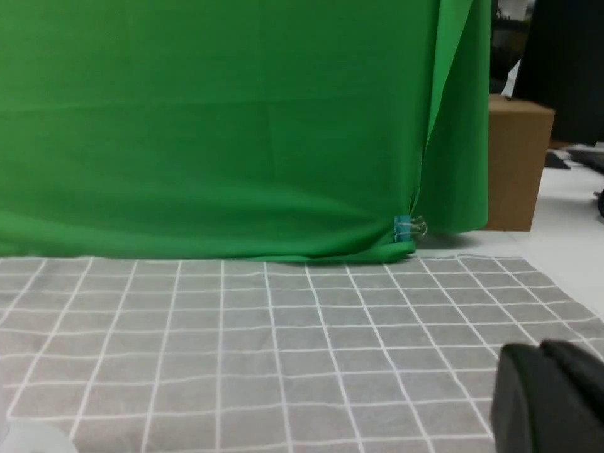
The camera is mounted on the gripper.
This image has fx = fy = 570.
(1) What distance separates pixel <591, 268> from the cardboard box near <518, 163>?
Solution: 0.169 metres
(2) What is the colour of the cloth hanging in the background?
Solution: The cloth is green.
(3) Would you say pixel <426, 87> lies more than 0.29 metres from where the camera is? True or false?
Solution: True
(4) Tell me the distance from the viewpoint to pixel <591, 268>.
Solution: 0.689 metres
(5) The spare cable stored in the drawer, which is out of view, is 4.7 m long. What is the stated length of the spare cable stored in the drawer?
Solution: 4.7 m
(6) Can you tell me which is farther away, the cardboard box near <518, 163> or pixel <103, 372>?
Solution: The cardboard box near <518, 163>
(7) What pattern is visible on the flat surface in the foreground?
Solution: A grid of light lines
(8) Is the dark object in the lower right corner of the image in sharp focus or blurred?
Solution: It is blurred.
